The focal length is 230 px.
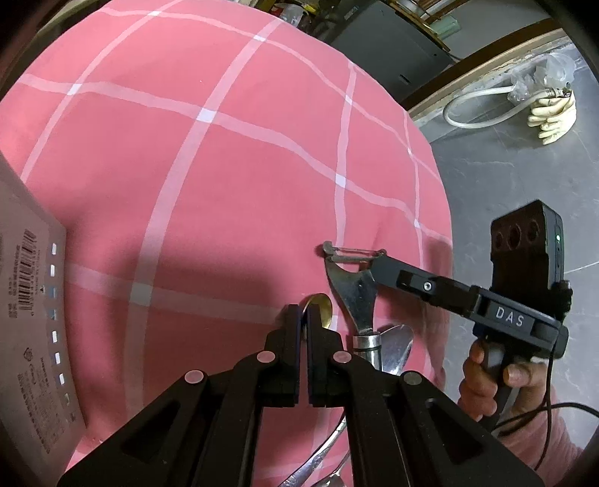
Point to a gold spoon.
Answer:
(321, 305)

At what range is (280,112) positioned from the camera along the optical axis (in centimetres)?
14.1

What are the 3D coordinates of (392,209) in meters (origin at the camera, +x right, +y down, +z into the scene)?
(0.084, -0.039, 0.196)

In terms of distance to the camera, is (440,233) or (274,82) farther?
(440,233)

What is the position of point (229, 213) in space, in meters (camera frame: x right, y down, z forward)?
(-0.038, -0.021, 0.117)

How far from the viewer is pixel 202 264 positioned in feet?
0.346

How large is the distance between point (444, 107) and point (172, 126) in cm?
86.0

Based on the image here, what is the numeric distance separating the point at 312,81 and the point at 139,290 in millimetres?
206

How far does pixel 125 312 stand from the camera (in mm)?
80

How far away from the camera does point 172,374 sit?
0.085 metres

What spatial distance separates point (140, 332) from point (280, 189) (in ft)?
0.365

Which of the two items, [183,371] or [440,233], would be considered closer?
[183,371]

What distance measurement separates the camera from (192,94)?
10.8cm

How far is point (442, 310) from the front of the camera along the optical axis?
0.707 feet

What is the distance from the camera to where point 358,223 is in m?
0.169

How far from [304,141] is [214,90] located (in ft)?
0.244

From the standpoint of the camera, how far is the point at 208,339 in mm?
99

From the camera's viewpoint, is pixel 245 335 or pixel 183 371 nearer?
pixel 183 371
